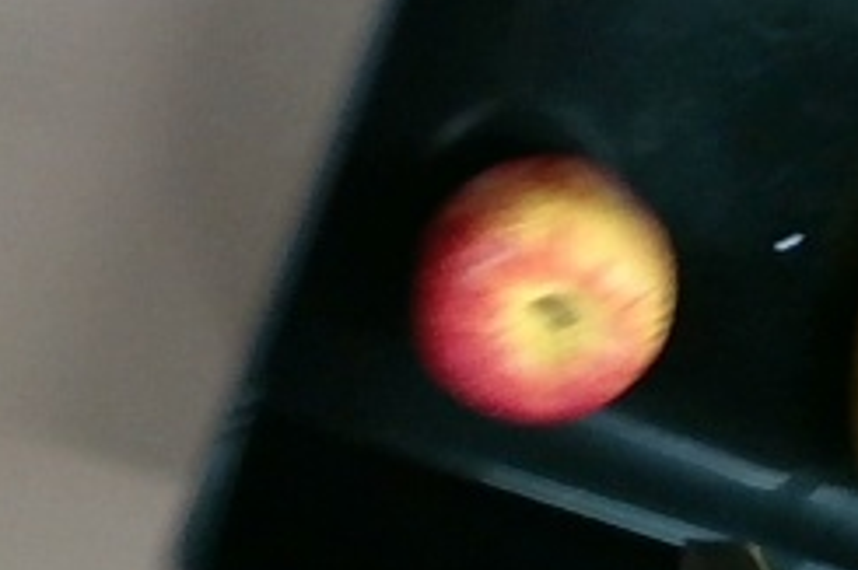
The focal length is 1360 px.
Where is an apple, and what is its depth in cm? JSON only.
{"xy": [544, 260], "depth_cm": 37.2}
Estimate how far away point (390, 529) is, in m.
0.43
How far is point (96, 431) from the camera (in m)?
0.46
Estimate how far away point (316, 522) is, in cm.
41.5
